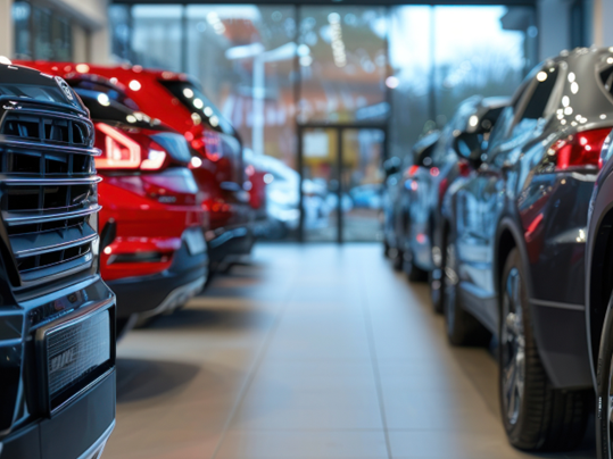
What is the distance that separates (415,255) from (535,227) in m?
5.89

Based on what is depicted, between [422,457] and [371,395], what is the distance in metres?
1.14

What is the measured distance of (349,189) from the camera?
19.9 m

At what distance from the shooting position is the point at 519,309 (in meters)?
3.61

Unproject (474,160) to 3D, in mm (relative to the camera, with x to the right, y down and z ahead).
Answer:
(902, -368, 4771)

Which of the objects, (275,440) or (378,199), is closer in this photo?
(275,440)

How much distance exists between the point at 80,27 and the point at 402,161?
758cm

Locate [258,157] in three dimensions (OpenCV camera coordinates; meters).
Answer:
(-1.01, -1.55, 19.41)

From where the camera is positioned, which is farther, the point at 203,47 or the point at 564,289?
the point at 203,47

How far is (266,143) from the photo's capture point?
776 inches

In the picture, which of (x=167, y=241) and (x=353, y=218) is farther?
(x=353, y=218)

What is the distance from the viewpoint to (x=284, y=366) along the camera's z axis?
565cm

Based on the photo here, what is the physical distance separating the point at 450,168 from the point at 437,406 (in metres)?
2.32

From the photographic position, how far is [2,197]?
179 cm

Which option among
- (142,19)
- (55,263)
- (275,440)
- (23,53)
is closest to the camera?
(55,263)

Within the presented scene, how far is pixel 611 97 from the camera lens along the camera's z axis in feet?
11.8

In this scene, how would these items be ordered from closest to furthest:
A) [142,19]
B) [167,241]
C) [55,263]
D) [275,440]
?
[55,263] < [275,440] < [167,241] < [142,19]

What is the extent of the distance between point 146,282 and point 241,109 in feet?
50.6

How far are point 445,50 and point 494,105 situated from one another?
12143 mm

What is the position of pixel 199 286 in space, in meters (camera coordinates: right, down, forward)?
(-0.60, 0.32, 5.14)

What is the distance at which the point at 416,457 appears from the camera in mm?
3730

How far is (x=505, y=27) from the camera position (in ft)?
62.8

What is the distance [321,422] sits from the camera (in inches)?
170
